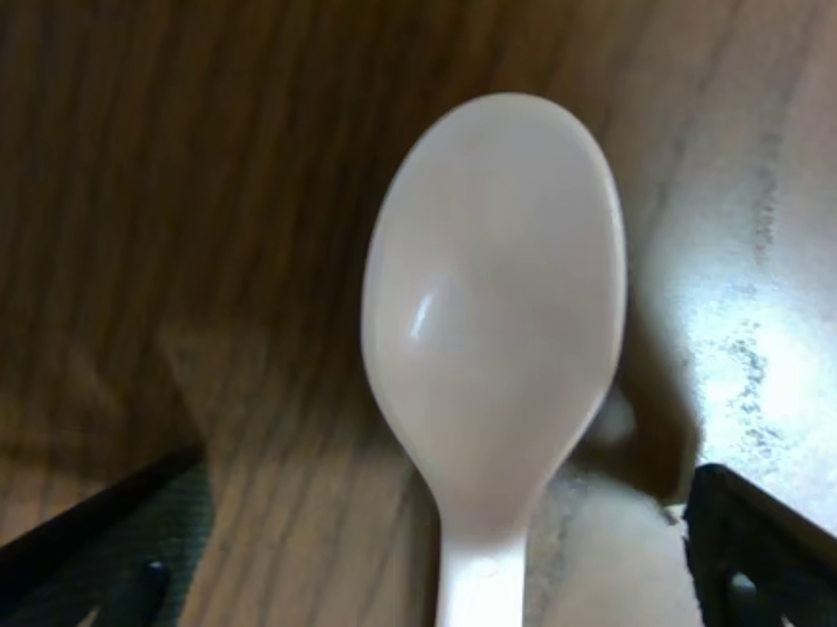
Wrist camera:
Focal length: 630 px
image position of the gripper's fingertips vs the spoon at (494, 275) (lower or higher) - Lower.
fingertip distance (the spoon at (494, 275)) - 3.9cm.
